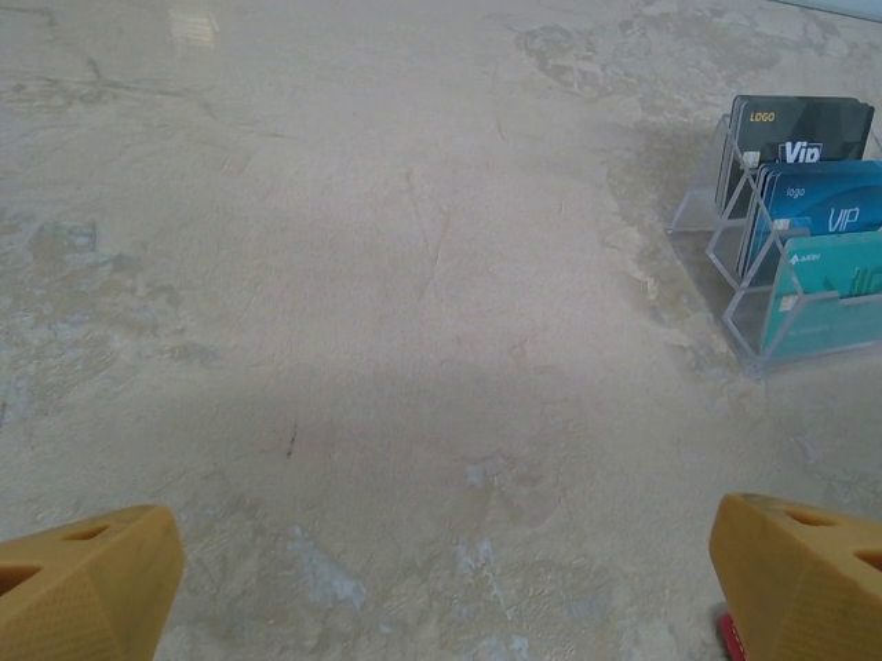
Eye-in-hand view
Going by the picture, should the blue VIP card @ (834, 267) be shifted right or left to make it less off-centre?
left
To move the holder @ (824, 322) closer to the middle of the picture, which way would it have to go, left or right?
left
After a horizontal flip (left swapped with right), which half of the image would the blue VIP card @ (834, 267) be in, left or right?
left
